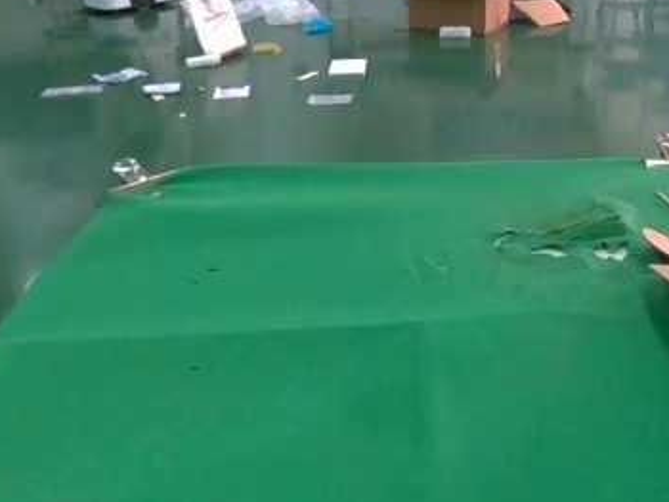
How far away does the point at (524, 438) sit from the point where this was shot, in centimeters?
44.2 cm

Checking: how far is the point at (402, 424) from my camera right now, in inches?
18.3 in

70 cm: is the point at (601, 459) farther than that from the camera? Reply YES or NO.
NO

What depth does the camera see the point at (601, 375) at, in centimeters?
48.4 cm

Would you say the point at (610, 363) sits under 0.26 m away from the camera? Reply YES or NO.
NO

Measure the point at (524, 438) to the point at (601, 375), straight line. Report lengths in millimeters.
82 mm

